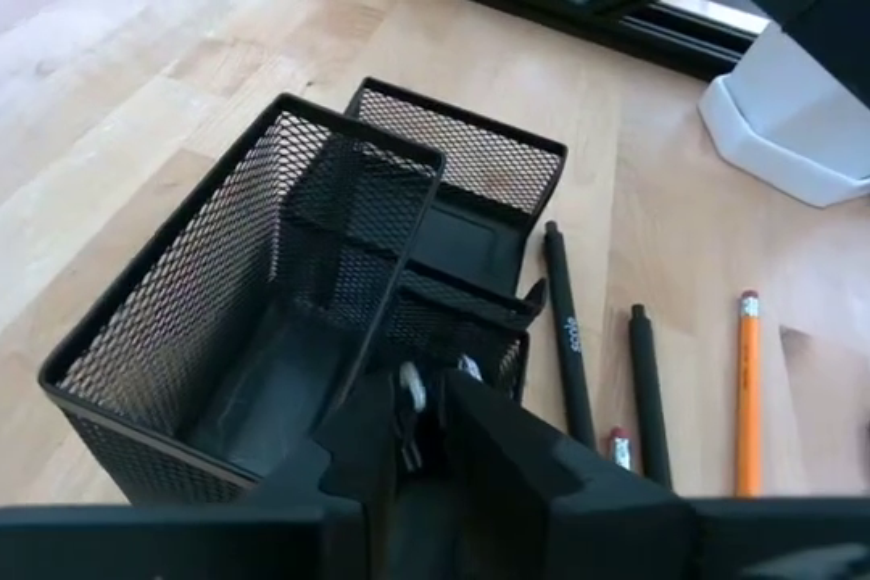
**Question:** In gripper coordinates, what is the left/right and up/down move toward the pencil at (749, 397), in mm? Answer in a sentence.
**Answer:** The sideways and vertical offset from the gripper's axis to the pencil at (749, 397) is 164 mm to the right and 68 mm down.

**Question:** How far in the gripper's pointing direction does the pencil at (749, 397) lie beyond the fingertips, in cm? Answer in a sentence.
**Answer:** The axial distance from the jaws to the pencil at (749, 397) is 11 cm.

